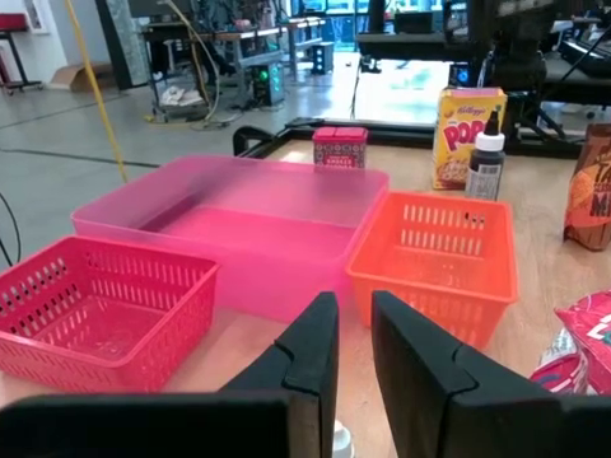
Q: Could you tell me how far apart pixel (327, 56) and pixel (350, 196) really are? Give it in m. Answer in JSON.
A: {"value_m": 5.373}
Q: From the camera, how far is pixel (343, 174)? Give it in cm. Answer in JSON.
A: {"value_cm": 45.7}
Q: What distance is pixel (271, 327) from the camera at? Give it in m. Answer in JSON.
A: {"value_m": 0.319}
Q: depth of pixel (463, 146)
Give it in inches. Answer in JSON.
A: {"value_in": 20.1}
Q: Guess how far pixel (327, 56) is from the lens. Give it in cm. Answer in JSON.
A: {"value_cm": 535.8}
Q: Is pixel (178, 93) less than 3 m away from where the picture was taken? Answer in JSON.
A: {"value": false}
